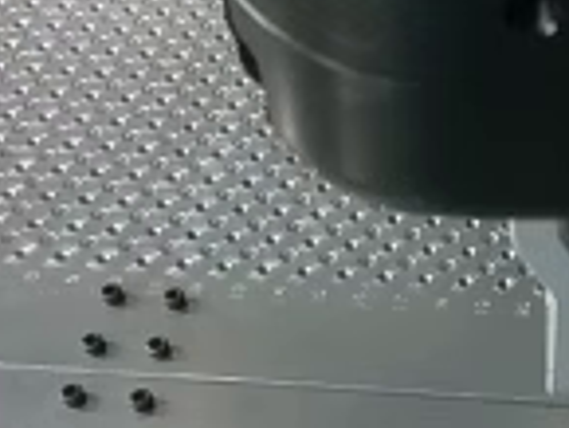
Prompt: How far does point (433, 257) lie from the point of view of this shot, in inches?
Response: Approximately 23.4 inches

Prompt: What's the camera's distance to point (280, 229), in inches?
Response: Approximately 24.4 inches

Prompt: How far off is point (417, 229) from whoever took this picture, in inches?
Response: Approximately 24.0 inches

Prompt: Camera-to-point (139, 241) range, in inches?
Response: Approximately 24.6 inches

Prompt: How far does point (155, 233) lie from the point of view of this shot, in inches?
Response: Approximately 24.8 inches

Prompt: how far between point (433, 257) and point (347, 225)
(Unit: inches)
Response: Approximately 2.0 inches

Prompt: what depth is point (182, 367) at
(Unit: inches)
Response: Approximately 22.3 inches

Prompt: How far back from the lens is point (347, 225), in inches?
Response: Approximately 24.3 inches

